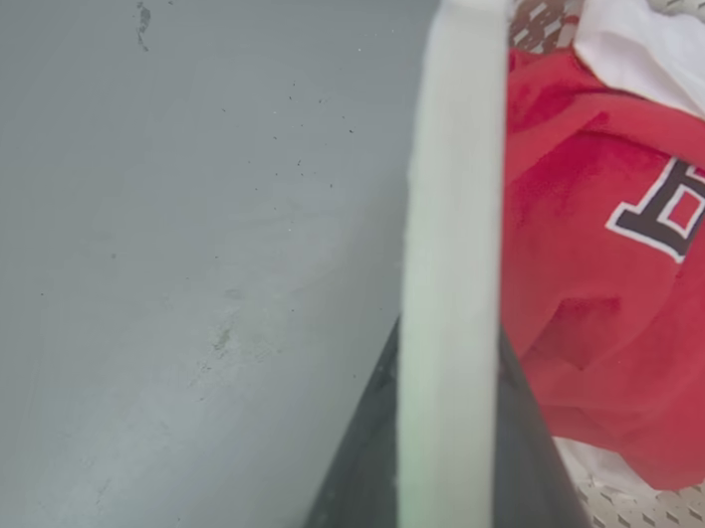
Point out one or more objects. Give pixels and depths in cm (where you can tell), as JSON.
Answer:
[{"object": "red garment", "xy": [622, 340]}, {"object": "floor", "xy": [74, 240], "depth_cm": 47.6}]

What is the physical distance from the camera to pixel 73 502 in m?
0.464

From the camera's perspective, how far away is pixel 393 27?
481 mm

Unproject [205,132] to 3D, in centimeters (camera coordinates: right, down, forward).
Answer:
(-12.9, -11.8, 48.0)

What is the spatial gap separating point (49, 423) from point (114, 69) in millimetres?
314

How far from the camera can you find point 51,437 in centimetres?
46.7

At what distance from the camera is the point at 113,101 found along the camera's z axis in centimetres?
48.1

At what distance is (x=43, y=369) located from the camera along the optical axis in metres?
0.470

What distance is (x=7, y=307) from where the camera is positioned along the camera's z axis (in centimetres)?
47.3

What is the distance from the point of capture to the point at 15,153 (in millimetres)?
480

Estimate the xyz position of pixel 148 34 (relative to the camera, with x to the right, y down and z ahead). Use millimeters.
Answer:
(-177, -204, 482)

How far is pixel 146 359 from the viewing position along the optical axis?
0.470 m

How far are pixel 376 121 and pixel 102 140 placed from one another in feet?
0.789

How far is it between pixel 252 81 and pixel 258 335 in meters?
0.234

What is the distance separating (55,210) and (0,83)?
11.9 cm
